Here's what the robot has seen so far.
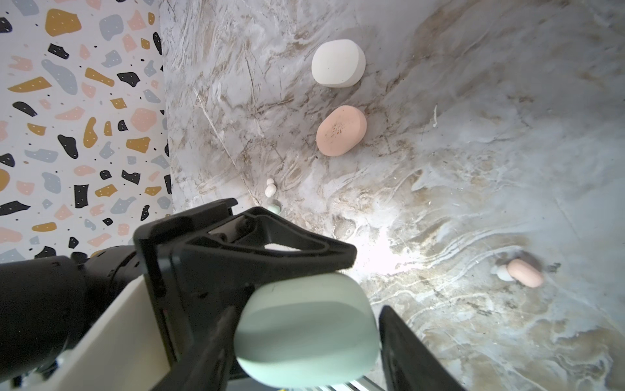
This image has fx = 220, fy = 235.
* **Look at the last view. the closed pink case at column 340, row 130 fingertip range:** 187 mm
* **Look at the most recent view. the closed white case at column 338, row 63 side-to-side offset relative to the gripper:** right: 35 mm
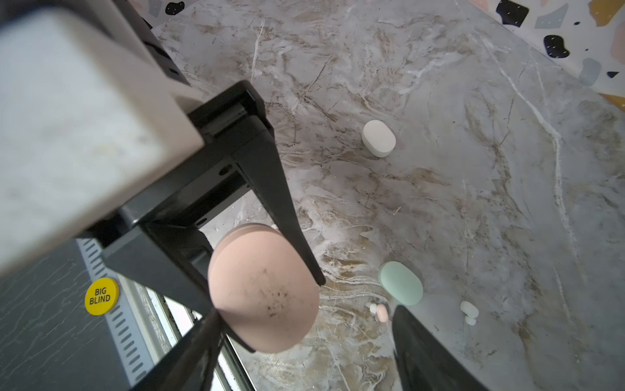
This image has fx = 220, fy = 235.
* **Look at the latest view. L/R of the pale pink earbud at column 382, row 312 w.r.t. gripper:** right
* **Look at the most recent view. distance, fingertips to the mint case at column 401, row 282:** 247 mm
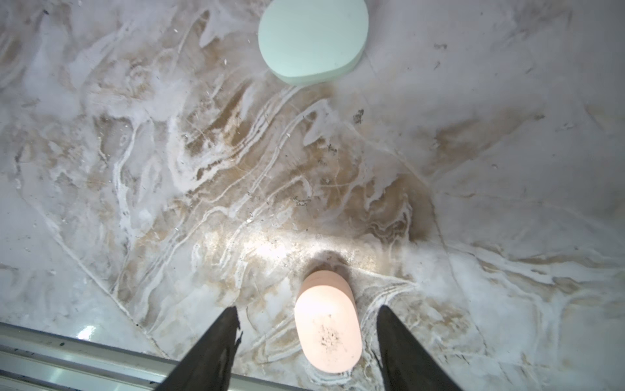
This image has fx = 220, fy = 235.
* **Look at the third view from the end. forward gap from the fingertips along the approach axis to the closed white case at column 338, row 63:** 203 mm
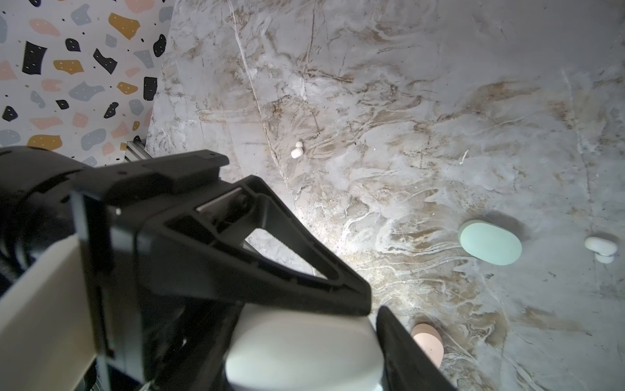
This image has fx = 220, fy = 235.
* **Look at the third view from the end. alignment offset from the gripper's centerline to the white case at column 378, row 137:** right: 119 mm and up: 3 mm
